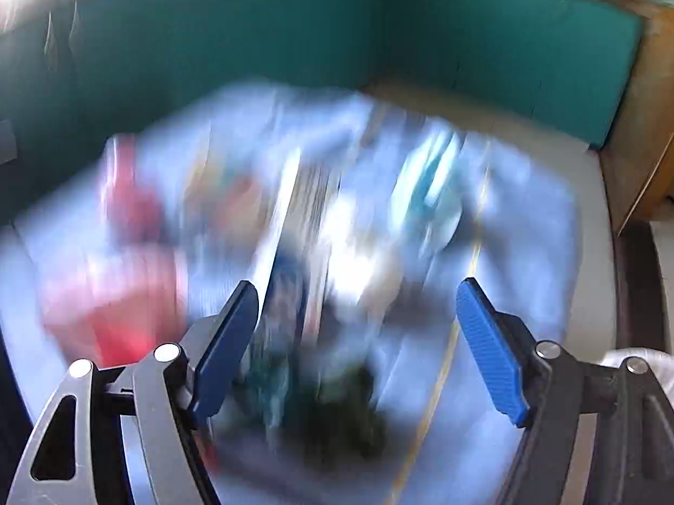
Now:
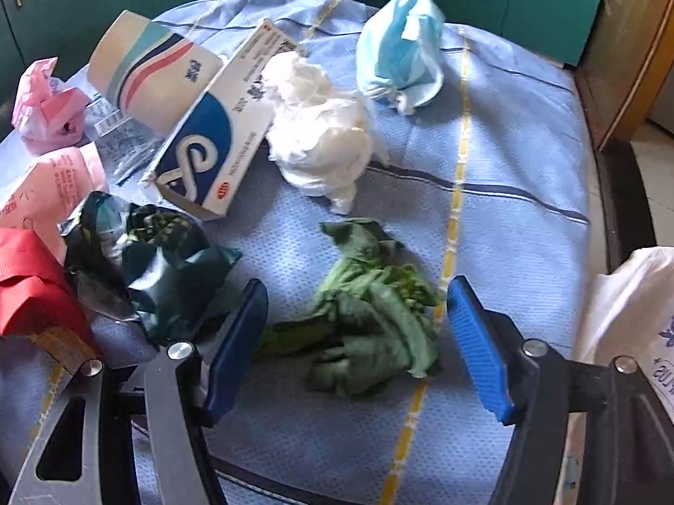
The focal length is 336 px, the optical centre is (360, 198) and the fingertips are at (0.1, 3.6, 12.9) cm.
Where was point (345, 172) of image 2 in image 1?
[378, 313]
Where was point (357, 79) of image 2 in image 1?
[393, 222]
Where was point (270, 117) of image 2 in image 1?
[327, 260]
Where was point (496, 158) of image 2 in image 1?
[495, 285]
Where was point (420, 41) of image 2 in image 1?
[443, 193]
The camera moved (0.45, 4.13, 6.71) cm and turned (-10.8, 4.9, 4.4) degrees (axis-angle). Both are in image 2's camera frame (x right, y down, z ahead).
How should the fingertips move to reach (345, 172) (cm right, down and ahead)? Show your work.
Same point in image 1: (378, 313)
Lens distortion: too large to triangulate
Depth by eye: about 15.3 cm
Right of the camera = (x - centre x) * depth / focal length = (345 - 360) * 15.3 / 336 = -0.7 cm
Down from the camera = (y - centre y) * depth / focal length = (172 - 198) * 15.3 / 336 = -1.2 cm
Offset = (right, down, depth) - fingertips = (-0.7, -1.2, 15.3) - (0.1, 3.6, 12.9) = (-0.8, -4.8, 2.4) cm
Between the fingers? no
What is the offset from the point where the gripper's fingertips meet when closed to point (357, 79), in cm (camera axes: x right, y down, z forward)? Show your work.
Same point in image 1: (393, 222)
Lens distortion: too large to triangulate
Depth by eye: about 22.7 cm
Right of the camera: about -0.2 cm
Down from the camera: about -8.4 cm
Offset = (right, down, depth) - fingertips = (-0.2, -8.4, 22.7) - (0.1, 3.6, 12.9) = (-0.3, -12.0, 9.8) cm
Between the fingers? no
